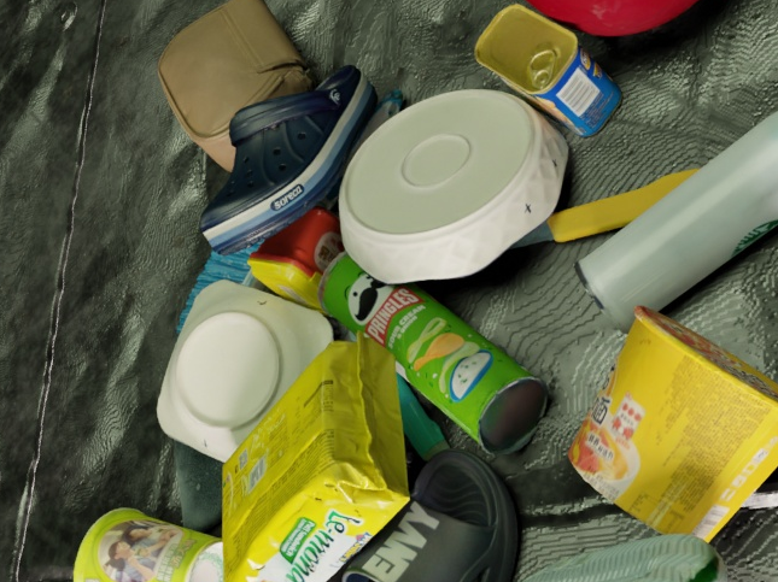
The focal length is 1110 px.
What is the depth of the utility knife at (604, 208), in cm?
87.6
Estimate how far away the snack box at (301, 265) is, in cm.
102.3
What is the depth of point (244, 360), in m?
1.010
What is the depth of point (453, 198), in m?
0.912
